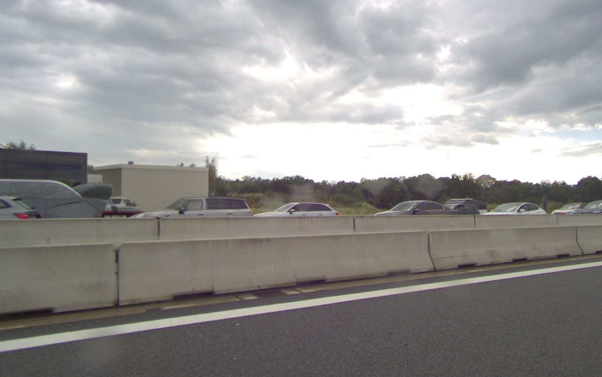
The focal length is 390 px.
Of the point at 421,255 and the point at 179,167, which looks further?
the point at 179,167

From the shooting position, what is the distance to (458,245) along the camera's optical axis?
8.77 m

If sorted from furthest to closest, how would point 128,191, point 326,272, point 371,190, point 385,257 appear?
point 371,190
point 128,191
point 385,257
point 326,272

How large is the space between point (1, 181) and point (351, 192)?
6021cm

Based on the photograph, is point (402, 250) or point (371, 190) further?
point (371, 190)

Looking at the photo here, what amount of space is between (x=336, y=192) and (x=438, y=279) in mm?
65563

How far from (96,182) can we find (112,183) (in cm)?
67

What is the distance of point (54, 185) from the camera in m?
17.0

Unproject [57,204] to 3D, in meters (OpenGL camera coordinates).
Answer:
(-10.38, -0.68, -17.03)

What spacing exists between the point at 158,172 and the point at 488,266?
19.5 m

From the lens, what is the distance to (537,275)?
24.3 feet

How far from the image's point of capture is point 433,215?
1456cm

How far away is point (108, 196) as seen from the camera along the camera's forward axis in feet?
58.9

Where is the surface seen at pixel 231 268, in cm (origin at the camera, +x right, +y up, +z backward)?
(-110, -122, -620)

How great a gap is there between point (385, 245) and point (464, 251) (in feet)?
7.51

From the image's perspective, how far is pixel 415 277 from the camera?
23.9ft

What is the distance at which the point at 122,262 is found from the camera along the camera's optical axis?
5510 mm

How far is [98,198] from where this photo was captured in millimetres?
17916

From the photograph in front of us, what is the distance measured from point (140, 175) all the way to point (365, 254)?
18403 mm

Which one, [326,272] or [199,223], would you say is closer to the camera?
[326,272]

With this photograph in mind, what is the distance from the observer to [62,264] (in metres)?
5.18

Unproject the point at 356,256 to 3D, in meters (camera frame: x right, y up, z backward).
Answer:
(1.07, -1.25, -7.37)

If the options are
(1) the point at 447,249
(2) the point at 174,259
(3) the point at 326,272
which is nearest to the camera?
(2) the point at 174,259
